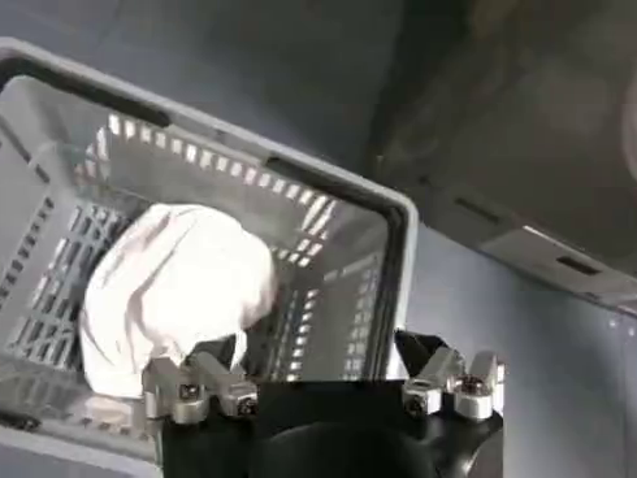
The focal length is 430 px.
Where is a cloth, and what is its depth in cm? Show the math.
Location: (177, 286)
Edge pixels: (118, 397), (227, 215)
Size in pixels = √((227 - 118)² + (397 - 215)²) = 212 px
True size ≈ 26.3 cm
Distance from the camera = focal length × true size / size in pixels = 430 × 26.3 / 212 = 53.3 cm
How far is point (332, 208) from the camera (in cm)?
51.5
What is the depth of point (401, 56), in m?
0.884
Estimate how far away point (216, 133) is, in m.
0.450
